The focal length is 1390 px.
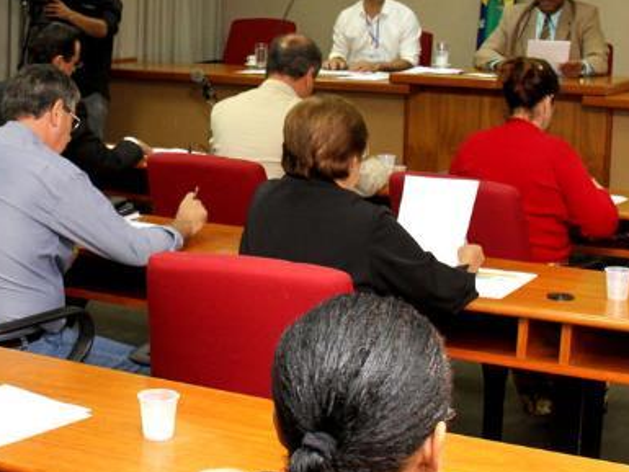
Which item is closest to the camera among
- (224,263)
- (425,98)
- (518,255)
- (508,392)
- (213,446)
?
(213,446)

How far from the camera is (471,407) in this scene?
520 centimetres

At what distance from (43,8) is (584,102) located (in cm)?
319

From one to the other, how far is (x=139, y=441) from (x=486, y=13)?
831 cm

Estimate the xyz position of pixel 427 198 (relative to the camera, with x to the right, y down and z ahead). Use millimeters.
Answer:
(310, -106, 3919)

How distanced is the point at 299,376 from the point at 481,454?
945 millimetres

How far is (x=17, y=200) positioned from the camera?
11.9ft

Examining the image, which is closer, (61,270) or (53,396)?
(53,396)

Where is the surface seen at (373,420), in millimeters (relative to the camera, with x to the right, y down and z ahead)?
(61, 196, 1503)

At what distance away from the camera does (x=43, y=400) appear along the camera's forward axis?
8.46ft

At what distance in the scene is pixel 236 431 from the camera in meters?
2.49

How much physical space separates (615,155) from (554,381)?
2.63m

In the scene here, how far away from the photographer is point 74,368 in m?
2.87

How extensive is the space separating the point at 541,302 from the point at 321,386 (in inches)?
87.2

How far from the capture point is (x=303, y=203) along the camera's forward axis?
3413 mm

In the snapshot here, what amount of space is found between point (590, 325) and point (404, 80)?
4.03 m

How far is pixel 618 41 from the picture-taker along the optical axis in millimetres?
10230

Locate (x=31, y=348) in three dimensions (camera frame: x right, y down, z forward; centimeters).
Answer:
(-76, 30, 370)

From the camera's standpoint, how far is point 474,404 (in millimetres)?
5258

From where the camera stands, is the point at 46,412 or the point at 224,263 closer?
the point at 46,412

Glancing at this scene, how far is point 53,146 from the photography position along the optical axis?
3958 millimetres

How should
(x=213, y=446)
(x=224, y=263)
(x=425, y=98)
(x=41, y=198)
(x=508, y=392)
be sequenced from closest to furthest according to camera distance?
(x=213, y=446), (x=224, y=263), (x=41, y=198), (x=508, y=392), (x=425, y=98)
